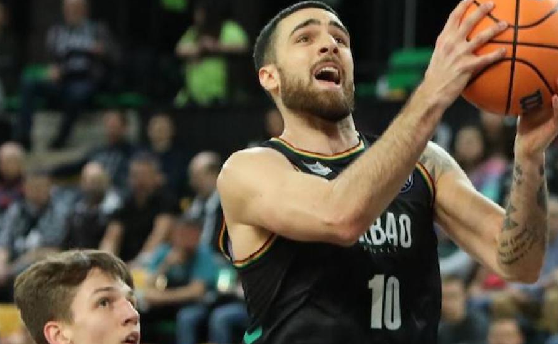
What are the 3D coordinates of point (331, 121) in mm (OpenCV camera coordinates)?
(174, -168, 5008)

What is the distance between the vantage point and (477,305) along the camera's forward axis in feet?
35.3

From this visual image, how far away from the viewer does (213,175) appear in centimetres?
1336

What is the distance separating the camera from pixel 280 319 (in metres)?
4.75

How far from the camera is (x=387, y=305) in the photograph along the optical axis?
473 cm

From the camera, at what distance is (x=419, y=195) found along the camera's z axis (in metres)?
4.97

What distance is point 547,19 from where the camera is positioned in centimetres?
454

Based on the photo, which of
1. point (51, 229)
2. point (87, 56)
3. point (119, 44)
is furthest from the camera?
point (119, 44)

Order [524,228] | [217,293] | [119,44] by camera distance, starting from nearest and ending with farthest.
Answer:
1. [524,228]
2. [217,293]
3. [119,44]

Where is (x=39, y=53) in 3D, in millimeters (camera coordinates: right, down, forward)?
(-3437, -1701, 21621)

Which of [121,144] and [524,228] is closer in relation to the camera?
[524,228]

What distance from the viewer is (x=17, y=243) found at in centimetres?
1472

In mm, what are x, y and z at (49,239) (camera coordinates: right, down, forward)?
(-2216, 650, 14530)

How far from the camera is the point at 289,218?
15.1 ft

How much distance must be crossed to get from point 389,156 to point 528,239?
67 centimetres

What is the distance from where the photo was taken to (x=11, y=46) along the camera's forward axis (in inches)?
720

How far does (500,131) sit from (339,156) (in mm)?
8028

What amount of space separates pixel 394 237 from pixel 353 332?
349 mm

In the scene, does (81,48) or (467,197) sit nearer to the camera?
(467,197)

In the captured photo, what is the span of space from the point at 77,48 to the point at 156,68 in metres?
1.02

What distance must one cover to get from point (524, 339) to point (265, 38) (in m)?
5.73

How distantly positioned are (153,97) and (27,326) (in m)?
12.7
